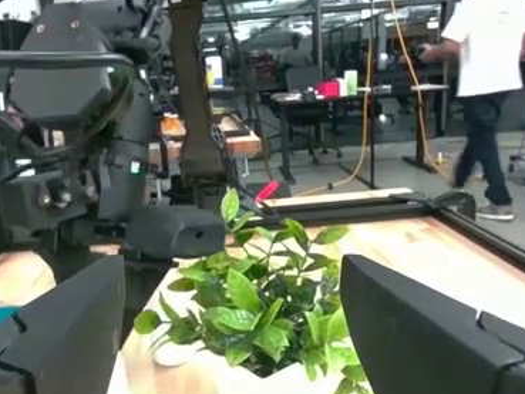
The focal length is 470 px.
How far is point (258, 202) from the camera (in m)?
0.827
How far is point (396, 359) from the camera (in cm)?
8.5
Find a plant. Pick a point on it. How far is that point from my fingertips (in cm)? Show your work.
Where the fingertips would meet: pixel (244, 282), depth ≈ 10.9 cm
Plant: pixel (266, 322), depth ≈ 30.0 cm
Forward = object depth − fingertip depth = 30.0 − 10.9 = 19.1 cm
Right of the fingertips ≈ 3.3 cm
Down from the fingertips ≈ 5.8 cm
Total distance = √(forward² + right² + down²) = √(19.1² + 3.3² + 5.8²) = 20.2 cm
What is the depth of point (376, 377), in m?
0.094
